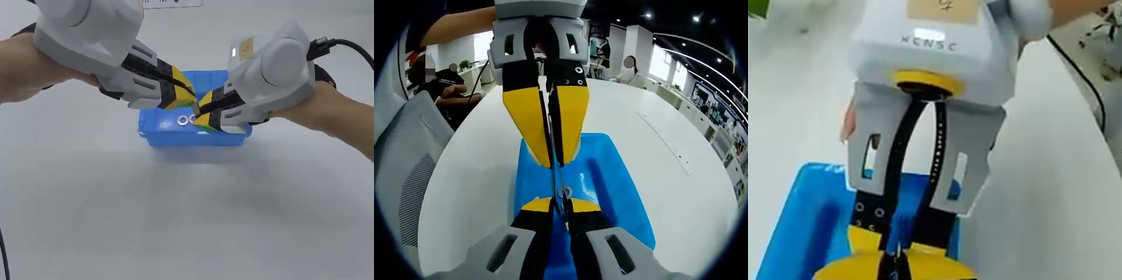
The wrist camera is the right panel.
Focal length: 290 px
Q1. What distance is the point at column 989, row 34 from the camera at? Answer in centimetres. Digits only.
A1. 9.5

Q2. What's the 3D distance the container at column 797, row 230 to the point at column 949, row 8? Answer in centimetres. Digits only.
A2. 18.4

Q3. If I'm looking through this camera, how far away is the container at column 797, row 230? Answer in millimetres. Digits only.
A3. 191

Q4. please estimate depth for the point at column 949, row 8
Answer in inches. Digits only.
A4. 3.7

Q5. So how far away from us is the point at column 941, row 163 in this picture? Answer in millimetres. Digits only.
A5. 159

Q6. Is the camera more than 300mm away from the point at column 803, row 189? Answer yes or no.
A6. No.

